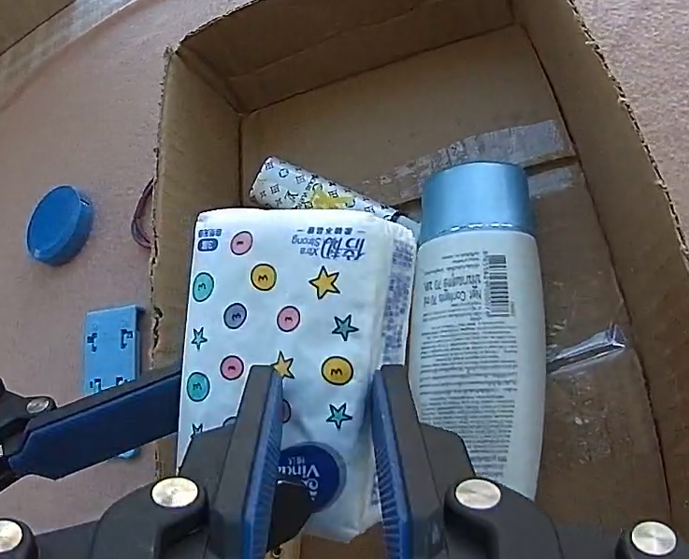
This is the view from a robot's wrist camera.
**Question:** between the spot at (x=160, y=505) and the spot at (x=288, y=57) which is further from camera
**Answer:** the spot at (x=288, y=57)

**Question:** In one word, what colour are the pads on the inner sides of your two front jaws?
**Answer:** Blue

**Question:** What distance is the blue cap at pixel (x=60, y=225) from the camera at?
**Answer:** 314 millimetres

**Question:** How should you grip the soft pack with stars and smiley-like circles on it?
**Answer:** Gently, without crushing it

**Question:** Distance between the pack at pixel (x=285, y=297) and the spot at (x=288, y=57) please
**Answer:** 174 millimetres

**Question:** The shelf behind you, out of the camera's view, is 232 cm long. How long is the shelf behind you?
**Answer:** 232 cm

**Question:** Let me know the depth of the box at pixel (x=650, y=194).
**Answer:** 154 millimetres

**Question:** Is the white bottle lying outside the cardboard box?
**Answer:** No, the bottle is inside the box.

